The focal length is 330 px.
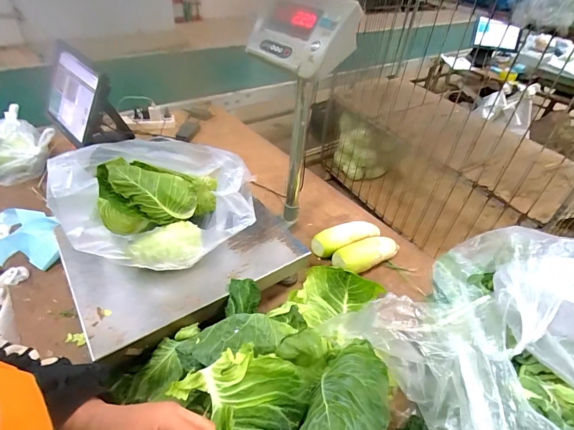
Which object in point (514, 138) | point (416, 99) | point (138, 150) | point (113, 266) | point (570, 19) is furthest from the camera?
point (416, 99)

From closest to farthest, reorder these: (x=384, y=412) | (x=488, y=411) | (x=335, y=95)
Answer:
1. (x=488, y=411)
2. (x=384, y=412)
3. (x=335, y=95)

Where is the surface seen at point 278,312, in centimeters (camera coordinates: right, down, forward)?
(-1.9, 20.1, 69.1)

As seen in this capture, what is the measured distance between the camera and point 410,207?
200.0cm

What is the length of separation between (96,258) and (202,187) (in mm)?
288

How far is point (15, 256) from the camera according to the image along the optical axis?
2.836ft

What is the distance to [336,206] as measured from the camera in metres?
1.15

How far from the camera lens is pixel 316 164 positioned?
2471mm

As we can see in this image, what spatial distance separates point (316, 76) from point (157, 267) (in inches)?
20.15

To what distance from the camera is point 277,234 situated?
2.783ft

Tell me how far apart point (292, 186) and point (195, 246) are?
1.354 feet

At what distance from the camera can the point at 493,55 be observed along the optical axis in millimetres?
2325

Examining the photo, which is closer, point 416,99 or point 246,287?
point 246,287

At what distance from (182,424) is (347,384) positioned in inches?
11.74

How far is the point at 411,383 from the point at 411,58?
2.08 m

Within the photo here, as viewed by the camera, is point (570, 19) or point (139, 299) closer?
point (139, 299)

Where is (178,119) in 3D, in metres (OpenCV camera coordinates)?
(-0.464, -0.412, 1.435)

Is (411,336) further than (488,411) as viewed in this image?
Yes

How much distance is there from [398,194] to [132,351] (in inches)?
69.65

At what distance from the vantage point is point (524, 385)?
499 mm

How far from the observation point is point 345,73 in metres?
2.13

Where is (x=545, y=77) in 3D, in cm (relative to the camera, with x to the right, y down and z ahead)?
(163.4, -86.9, 211.4)

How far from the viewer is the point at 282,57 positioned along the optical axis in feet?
2.22
